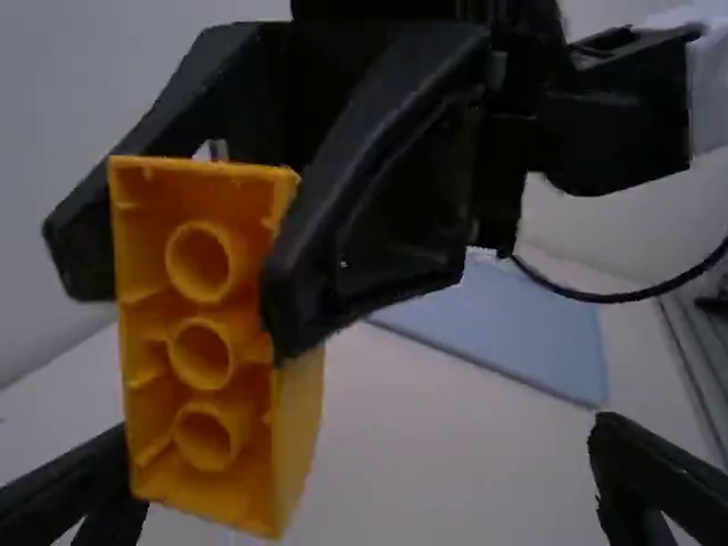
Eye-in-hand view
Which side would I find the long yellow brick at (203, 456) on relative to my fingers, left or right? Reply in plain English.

The answer is left.

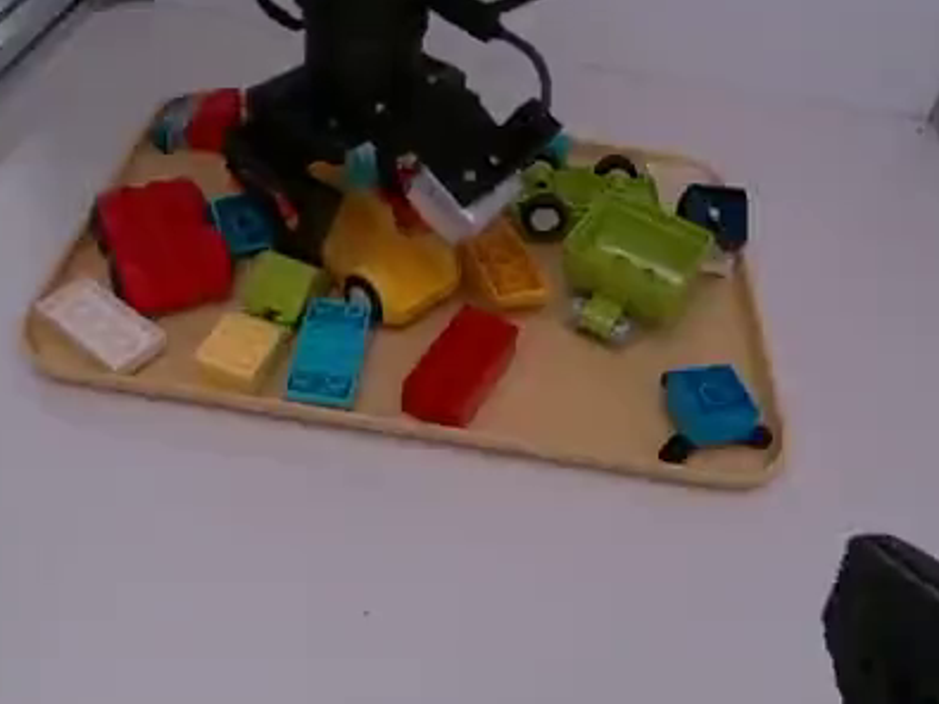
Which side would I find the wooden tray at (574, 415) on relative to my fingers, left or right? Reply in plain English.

The answer is right.

